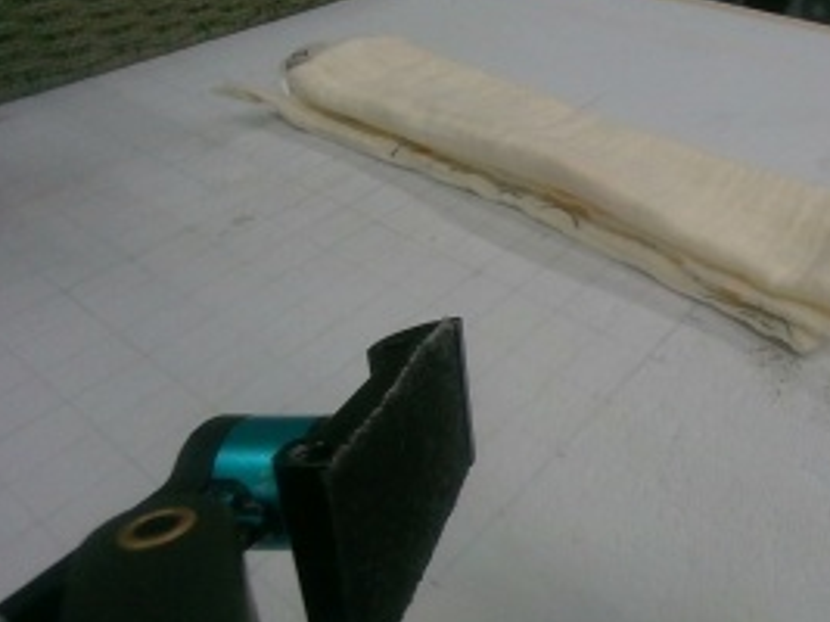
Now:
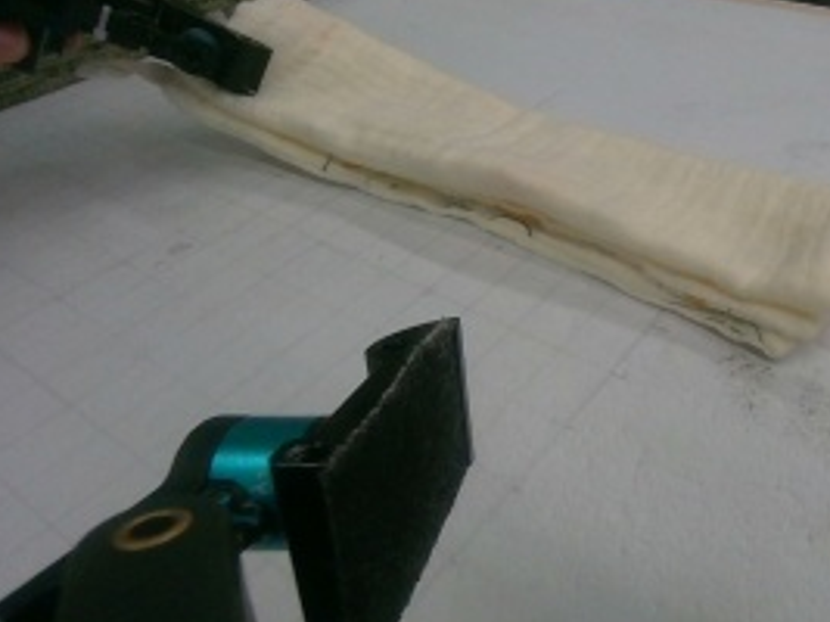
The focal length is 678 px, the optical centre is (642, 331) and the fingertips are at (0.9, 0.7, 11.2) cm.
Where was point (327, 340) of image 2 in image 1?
[382, 313]
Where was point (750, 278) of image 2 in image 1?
[782, 275]
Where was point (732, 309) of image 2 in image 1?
[763, 304]
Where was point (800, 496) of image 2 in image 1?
[823, 474]
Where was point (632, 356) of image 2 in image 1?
[669, 342]
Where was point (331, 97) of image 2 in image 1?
[394, 86]
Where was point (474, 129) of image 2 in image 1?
[532, 120]
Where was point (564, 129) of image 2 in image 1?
[615, 129]
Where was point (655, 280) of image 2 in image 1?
[692, 273]
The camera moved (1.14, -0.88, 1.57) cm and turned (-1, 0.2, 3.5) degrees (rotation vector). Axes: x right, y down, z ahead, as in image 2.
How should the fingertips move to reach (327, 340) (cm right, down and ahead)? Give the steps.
Same point in image 1: (382, 313)
Lens distortion: small
With the camera's turn undone = (382, 313) rotated by (1, -0.2, -3.5) degrees = (378, 317)
Parallax in x = 378 - 327 = 51 px
Pixels from centre = 378 - 642 = -264 px
Depth = (focal length * move right - pixels from centre * move ahead) / parallax = (678 * 1.14 - (-264) * 1.57) / 51 = (772.92 - (-414.48)) / 51 = 1187.4 / 51 = 23.3 cm
Right of the camera = (x - centre x) * depth / focal length = (327 - 642) * 23.3 / 678 = -10.8 cm
Down from the camera = (y - centre y) * depth / focal length = (340 - 331) * 23.3 / 678 = 0.3 cm
Offset = (right, down, depth) - fingertips = (-10.8, 0.3, 23.3) - (0.9, 0.7, 11.2) = (-11.7, -0.4, 12.1) cm
Would closing now pinch that exact spot? no
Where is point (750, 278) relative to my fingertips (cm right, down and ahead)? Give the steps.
Same point in image 1: (782, 275)
Lens distortion: small
With the camera's turn undone = (782, 275) rotated by (1, -0.2, -3.5) degrees = (776, 255)
Parallax in x = 776 - 750 = 26 px
Pixels from centre = 776 - 642 = 134 px
Depth = (focal length * move right - pixels from centre * move ahead) / parallax = (678 * 1.14 - 134 * 1.57) / 26 = (772.92 - 210.38) / 26 = 562.54 / 26 = 21.6 cm
Right of the camera = (x - centre x) * depth / focal length = (750 - 642) * 21.6 / 678 = 3.4 cm
Down from the camera = (y - centre y) * depth / focal length = (278 - 331) * 21.6 / 678 = -1.7 cm
Offset = (right, down, depth) - fingertips = (3.4, -1.7, 21.6) - (0.9, 0.7, 11.2) = (2.5, -2.4, 10.4) cm
Would closing now pinch that exact spot? no
